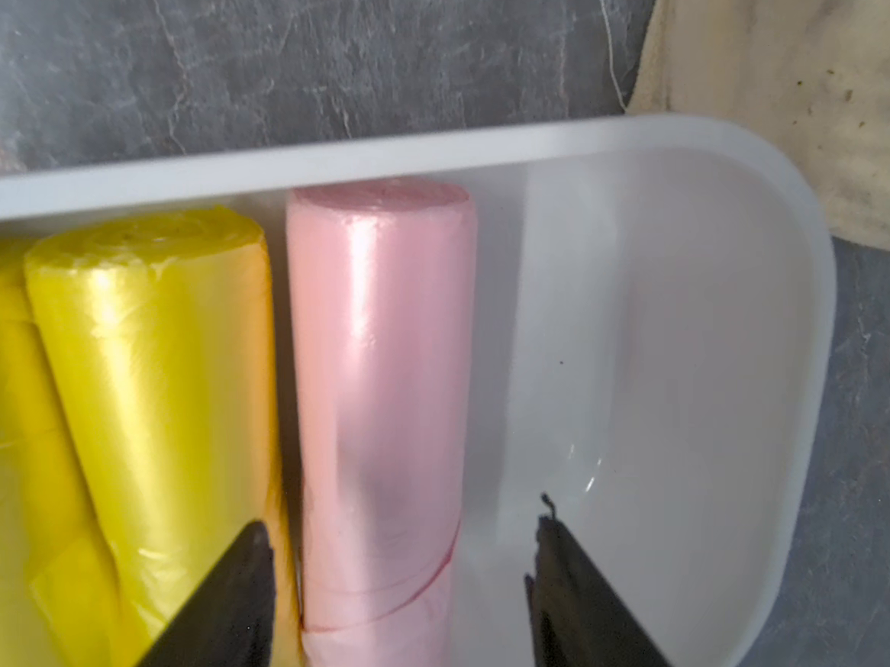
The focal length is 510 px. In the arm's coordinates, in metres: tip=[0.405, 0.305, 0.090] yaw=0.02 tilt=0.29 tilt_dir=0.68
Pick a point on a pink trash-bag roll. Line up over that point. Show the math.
Pink trash-bag roll: at (381, 373)
Going straight down, the gripper lands at: (376, 474)
Gap right in the image ~ 0.000 m
Gap up in the image ~ 0.024 m
Image right, in the arm's axes = (cos(yaw), sin(yaw)) = (cos(0.02), sin(0.02)) = (1.000, 0.020)
Image up, in the arm's axes = (-sin(yaw), cos(yaw)) = (-0.020, 1.000)
Move = gap right * image right + gap up * image up = 0.000 * (1.000, 0.020) + 0.024 * (-0.020, 1.000) = (0.000, 0.024) m
Target = tip + move = (0.405, 0.305) + (0.000, 0.024) = (0.405, 0.329) m
Distance to move = sqrt(0.000**2 + 0.024**2) = 0.024 m
Lined up to begin with (within 0.02 m)? 0.024 >= 0.02, so no
